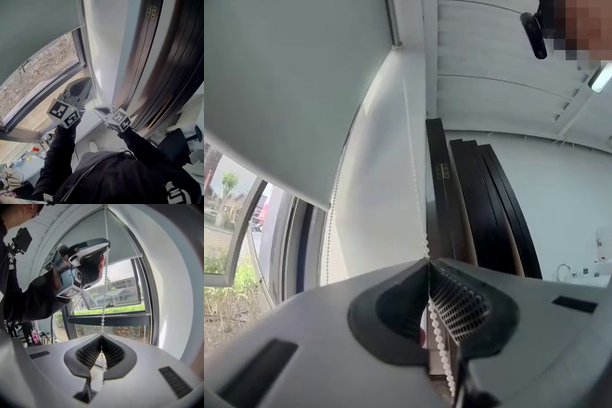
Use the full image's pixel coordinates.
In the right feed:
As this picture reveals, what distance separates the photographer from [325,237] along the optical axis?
1.029 feet

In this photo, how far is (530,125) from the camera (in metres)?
1.309

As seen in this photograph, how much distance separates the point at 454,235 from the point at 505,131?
1927mm

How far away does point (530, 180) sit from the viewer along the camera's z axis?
128.6cm

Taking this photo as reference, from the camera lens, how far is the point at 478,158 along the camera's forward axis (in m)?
0.500

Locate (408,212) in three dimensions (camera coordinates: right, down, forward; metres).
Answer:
(0.001, 0.019, 0.298)

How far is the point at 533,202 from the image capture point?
121.1 centimetres

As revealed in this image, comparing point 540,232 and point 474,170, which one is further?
point 540,232

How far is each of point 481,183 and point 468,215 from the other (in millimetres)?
136

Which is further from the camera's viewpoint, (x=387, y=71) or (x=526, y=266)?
(x=387, y=71)

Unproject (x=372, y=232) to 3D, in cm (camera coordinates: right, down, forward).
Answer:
(-7.7, 6.1, 29.8)

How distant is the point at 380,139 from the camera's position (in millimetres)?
380

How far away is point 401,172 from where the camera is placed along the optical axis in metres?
0.334

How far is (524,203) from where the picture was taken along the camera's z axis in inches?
48.29

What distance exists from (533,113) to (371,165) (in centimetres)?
214.2

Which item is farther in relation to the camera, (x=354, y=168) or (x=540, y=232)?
(x=540, y=232)

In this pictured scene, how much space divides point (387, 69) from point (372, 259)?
0.859 metres
